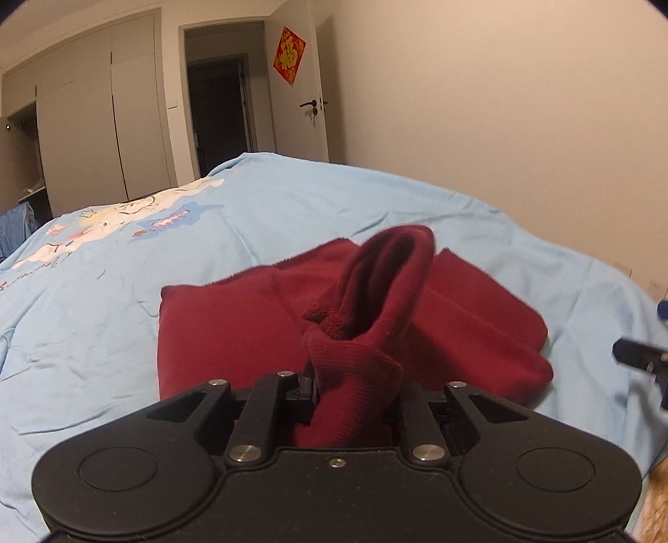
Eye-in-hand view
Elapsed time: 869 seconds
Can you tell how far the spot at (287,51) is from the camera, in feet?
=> 7 ft
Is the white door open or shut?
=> The white door is open.
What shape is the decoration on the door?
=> It is a diamond, like a square turned on its corner.
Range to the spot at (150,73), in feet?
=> 6 ft
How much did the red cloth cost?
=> I can't tell the red cloth's price from the photo.
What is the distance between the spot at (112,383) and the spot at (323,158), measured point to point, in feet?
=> 7 ft
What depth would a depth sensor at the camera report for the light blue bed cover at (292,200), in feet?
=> 2 ft
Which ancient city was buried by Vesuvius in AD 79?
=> Pompeii
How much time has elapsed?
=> 869 seconds
